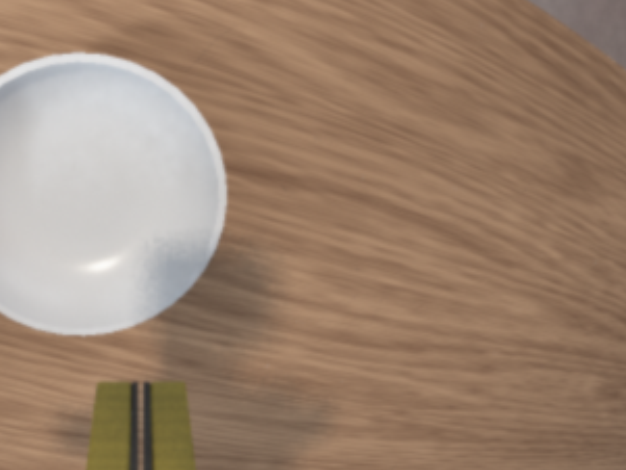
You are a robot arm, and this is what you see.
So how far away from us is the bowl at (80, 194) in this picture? 8.4 in
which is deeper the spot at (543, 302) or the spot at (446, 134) the spot at (543, 302)
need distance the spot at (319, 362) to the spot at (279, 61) 5.8 in
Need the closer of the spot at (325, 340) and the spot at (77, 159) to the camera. the spot at (77, 159)
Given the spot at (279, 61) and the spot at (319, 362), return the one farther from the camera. the spot at (319, 362)
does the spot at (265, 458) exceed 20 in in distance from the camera no
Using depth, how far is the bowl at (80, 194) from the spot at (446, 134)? 6.7 in
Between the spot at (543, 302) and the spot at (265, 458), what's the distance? 7.4 in
